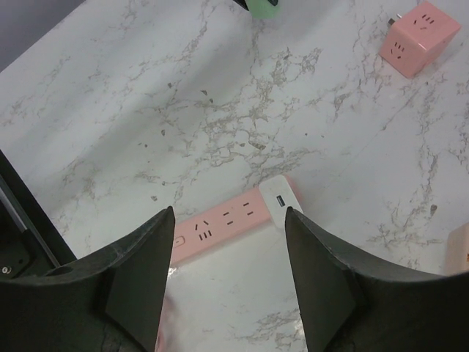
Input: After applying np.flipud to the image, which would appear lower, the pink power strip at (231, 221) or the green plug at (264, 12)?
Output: The green plug.
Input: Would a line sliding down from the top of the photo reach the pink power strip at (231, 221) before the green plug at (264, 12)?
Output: No.
